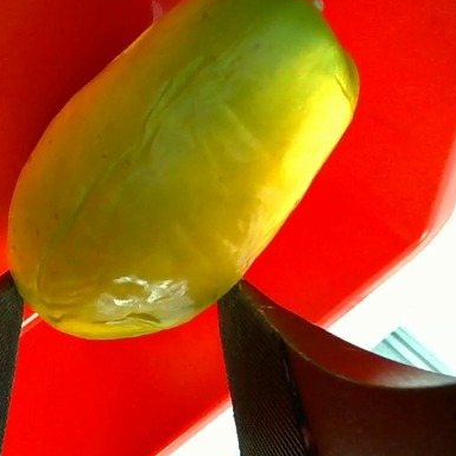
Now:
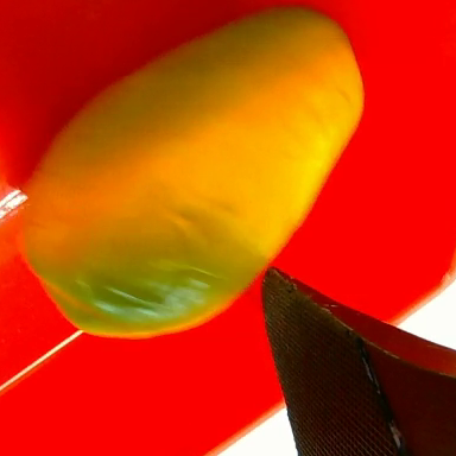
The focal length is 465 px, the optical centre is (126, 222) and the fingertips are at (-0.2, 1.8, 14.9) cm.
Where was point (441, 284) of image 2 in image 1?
[419, 242]
